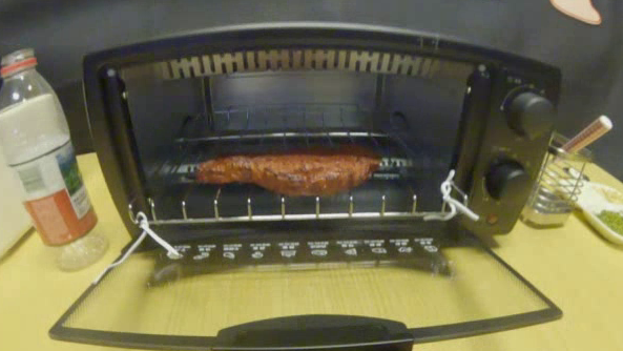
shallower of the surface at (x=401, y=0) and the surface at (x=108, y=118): the surface at (x=108, y=118)
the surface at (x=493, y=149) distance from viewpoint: 9 in
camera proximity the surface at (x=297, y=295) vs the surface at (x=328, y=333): the surface at (x=328, y=333)
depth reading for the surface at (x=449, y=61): 8 in
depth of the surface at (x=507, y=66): 8 in
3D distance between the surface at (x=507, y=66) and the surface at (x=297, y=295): 9 in
